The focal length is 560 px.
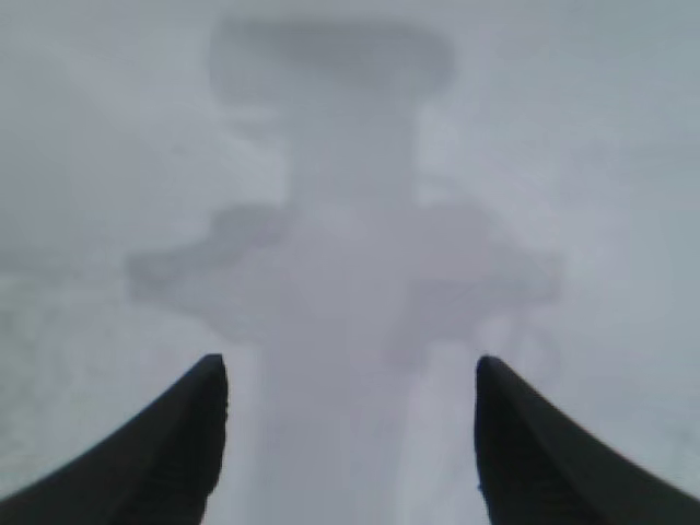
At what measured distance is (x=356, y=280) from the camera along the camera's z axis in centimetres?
24.8

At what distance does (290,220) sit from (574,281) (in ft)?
0.424

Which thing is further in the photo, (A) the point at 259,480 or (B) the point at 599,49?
(A) the point at 259,480

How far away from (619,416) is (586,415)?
0.051 feet

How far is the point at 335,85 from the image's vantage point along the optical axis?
0.231 metres

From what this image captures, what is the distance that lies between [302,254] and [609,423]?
166 mm

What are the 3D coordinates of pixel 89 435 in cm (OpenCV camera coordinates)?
(-12.1, 8.5, 26.0)

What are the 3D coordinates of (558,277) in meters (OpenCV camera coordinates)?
(0.091, 0.012, 0.251)

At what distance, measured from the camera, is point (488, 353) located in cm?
25.8

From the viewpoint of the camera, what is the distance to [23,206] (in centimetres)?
23.8

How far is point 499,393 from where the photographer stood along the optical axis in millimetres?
105

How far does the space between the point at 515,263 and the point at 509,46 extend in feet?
0.299

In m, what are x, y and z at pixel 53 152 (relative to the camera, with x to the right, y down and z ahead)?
(-0.124, -0.040, 0.234)

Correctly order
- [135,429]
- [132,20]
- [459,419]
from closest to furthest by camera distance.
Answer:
1. [135,429]
2. [132,20]
3. [459,419]

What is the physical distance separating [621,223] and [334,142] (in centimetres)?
13.0

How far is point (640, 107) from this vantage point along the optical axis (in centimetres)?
23.6

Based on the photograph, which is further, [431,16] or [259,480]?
[259,480]

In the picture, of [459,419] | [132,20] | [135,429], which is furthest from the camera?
[459,419]

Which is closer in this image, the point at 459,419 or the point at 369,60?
the point at 369,60

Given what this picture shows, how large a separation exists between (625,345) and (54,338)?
256 millimetres

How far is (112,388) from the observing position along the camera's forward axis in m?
0.256

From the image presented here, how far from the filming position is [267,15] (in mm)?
224

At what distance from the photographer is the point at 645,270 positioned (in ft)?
0.825
